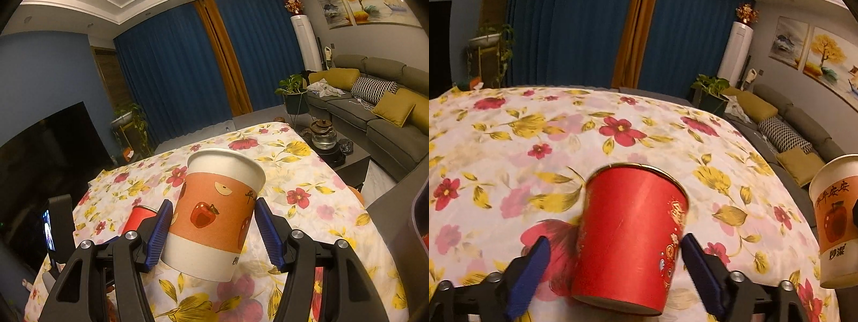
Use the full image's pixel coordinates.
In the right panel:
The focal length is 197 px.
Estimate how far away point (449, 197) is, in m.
0.144
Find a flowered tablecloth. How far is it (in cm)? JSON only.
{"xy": [489, 143], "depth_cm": 21.2}
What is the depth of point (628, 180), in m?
0.120
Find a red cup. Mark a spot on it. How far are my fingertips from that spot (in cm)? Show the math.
Where the fingertips would meet: pixel (615, 238), depth ≈ 13.1 cm
Red cup: pixel (631, 239), depth ≈ 9.4 cm
Forward = object depth - fingertip depth = 9.4 - 13.1 = -3.7 cm
Right of the fingertips ≈ 0.8 cm
Down from the fingertips ≈ -0.9 cm
Total distance = √(forward² + right² + down²) = √((-3.7)² + 0.8² + (-0.9)²) = 3.9 cm
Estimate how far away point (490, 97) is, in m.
0.321
